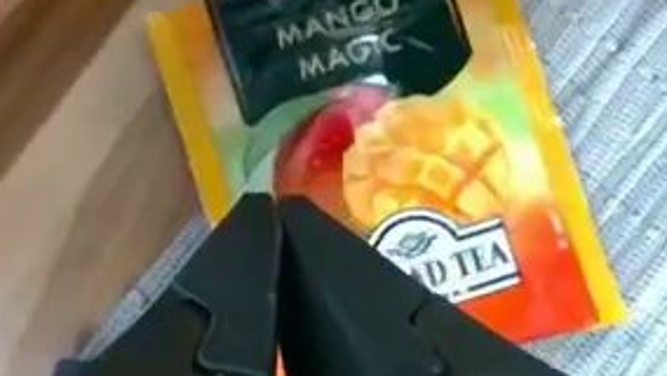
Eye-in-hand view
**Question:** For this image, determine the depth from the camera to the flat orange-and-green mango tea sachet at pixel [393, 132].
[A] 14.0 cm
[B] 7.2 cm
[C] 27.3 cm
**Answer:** A

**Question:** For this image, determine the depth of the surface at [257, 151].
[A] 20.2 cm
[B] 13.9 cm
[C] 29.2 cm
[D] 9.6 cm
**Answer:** B

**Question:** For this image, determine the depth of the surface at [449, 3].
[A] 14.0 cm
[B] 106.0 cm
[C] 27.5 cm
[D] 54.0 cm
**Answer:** A

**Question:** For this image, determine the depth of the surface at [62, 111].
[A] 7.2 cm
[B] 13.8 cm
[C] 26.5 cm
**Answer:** B

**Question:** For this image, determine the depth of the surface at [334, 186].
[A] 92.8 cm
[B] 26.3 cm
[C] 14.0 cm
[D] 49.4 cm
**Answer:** C

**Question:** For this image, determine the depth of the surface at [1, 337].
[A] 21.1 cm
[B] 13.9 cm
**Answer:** B

